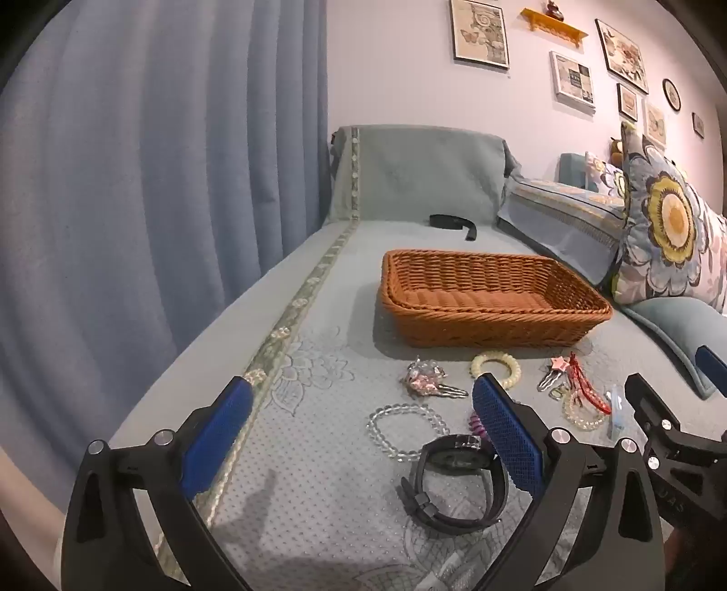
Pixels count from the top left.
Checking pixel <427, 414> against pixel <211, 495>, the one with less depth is pixel <211, 495>.
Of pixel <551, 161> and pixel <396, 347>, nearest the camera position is pixel <396, 347>.
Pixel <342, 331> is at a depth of 34.3 centimeters.
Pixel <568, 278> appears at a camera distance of 34.0 centimeters.
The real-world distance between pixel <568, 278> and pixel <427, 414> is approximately 31.1 centimeters.
